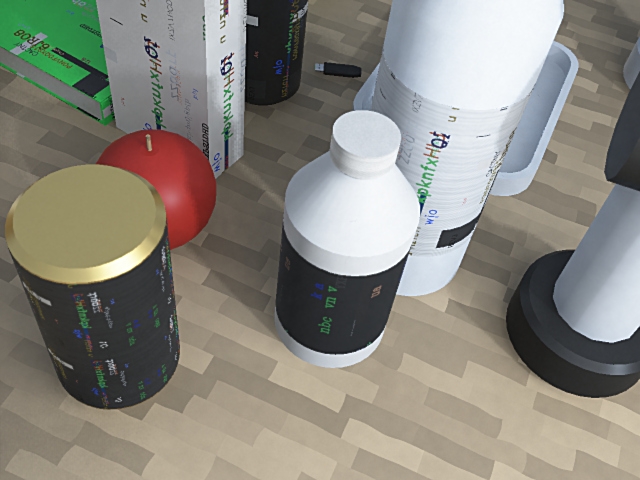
* **the can @ (99, 281)/the plug @ (339, 69) farther from lens:** the plug
* **the bottle @ (344, 244)/the point at (239, 27) farther from lens:** the point at (239, 27)
* **the point at (460, 393)/the point at (134, 237) farther from lens:** the point at (460, 393)
* **the point at (183, 303)/the point at (27, 208) farther from lens:** the point at (183, 303)
* **dist the bottle @ (344, 244) to the can @ (99, 281):** 10.7 cm
* **depth reading for the point at (100, 347):** 32.4 cm
